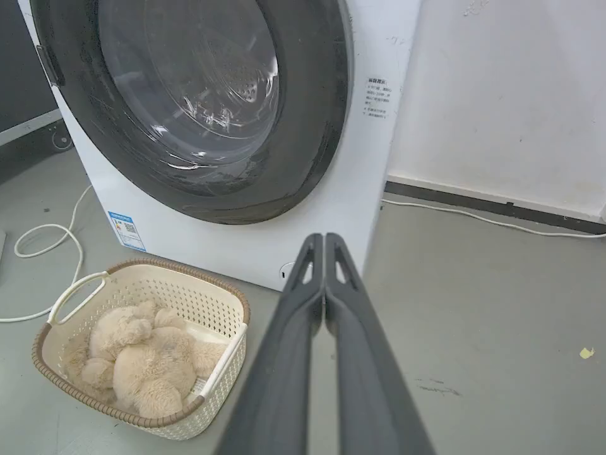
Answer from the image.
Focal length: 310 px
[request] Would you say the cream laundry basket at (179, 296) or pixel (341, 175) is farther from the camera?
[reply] The cream laundry basket at (179, 296)
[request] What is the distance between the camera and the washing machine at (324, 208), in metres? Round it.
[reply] 0.51 meters
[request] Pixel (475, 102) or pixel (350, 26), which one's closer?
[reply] Pixel (350, 26)
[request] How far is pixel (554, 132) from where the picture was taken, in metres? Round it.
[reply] 0.78 meters
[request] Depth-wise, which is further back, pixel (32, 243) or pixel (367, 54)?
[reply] Pixel (32, 243)
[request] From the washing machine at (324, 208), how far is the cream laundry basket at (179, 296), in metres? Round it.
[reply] 0.34 meters
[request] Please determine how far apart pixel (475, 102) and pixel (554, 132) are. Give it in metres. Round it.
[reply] 0.23 meters
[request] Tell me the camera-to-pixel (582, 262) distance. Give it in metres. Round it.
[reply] 0.81 meters
